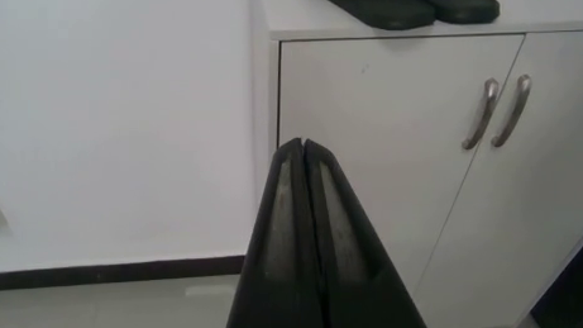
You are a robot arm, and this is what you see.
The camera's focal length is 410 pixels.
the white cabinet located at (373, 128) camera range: 42.1cm
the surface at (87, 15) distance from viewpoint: 54.5cm
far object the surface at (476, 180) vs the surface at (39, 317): The surface at (39, 317)
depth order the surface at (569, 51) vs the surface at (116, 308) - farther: The surface at (116, 308)
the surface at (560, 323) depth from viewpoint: 84.8cm
